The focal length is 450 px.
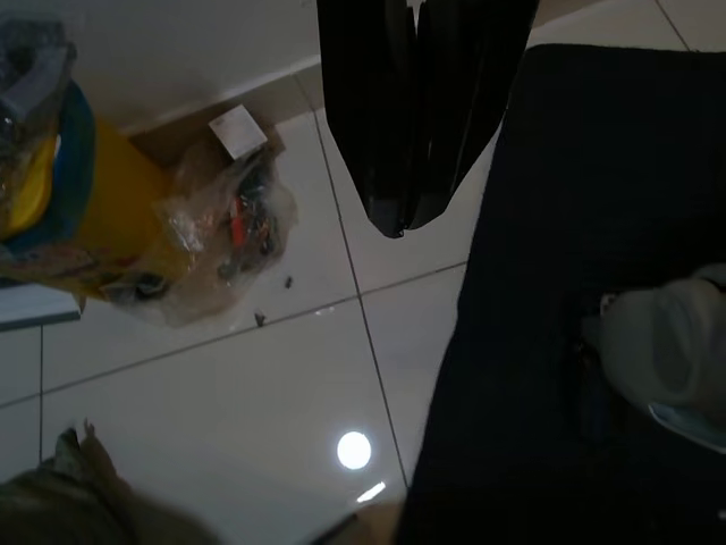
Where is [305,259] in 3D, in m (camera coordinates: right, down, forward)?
(-0.099, -0.034, 0.750)

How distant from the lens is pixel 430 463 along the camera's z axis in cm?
59.4

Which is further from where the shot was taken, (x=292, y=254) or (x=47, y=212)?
(x=292, y=254)

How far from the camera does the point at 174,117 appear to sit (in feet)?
2.541

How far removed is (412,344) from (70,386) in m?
0.565

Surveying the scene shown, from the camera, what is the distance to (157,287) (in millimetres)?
709

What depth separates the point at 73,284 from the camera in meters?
0.648

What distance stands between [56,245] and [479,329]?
1.854 feet

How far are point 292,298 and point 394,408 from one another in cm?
24.2

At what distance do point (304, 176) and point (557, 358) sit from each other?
1.673ft

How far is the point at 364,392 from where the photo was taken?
66.9cm

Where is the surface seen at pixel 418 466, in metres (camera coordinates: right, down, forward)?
(0.072, 0.253, 0.599)

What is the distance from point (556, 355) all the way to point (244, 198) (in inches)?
21.67

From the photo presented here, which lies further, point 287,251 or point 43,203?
point 287,251

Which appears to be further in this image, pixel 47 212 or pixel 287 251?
pixel 287 251

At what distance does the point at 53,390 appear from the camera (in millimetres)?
728

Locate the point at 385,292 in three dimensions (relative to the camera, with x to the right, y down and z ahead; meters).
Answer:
(0.032, 0.020, 0.705)

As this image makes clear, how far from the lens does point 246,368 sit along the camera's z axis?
68.4 centimetres

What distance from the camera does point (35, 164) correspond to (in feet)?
1.556

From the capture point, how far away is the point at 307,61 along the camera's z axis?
739 mm

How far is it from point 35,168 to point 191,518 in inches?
19.36
